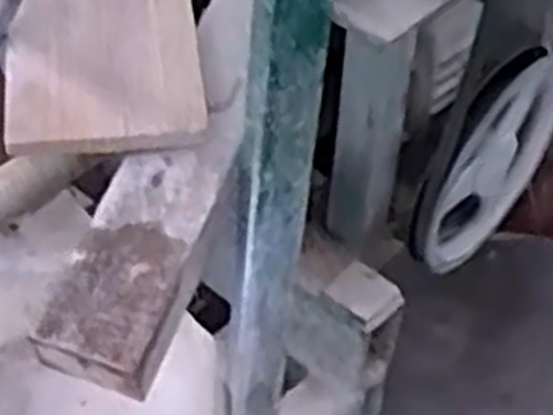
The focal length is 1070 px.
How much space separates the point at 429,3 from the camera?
801 mm

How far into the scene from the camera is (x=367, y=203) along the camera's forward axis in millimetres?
869

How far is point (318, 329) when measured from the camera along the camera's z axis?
3.076 feet

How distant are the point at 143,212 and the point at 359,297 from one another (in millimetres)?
292

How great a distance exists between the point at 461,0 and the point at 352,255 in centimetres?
23.0

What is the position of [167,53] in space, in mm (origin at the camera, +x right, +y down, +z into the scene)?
(-69, -97, 666)

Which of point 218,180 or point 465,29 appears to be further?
point 465,29

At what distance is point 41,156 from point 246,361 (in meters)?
0.215

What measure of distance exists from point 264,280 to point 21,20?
231 millimetres

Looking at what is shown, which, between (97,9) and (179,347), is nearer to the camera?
(97,9)

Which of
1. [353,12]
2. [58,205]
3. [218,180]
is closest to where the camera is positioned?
[218,180]

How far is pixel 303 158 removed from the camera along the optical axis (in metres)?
0.611

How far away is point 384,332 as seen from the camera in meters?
0.937

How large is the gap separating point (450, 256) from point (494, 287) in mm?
709

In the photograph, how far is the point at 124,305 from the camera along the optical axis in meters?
0.598

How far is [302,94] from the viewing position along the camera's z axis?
569 millimetres

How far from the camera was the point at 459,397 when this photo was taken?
1.419m

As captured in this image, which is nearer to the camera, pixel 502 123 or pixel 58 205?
pixel 502 123

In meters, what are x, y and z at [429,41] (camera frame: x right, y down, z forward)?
(0.120, -0.131, 0.844)

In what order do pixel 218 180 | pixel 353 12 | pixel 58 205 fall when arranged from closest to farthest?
pixel 218 180 → pixel 353 12 → pixel 58 205

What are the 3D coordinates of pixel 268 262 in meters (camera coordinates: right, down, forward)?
(-0.005, 0.033, 0.647)

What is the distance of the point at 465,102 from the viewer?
849mm
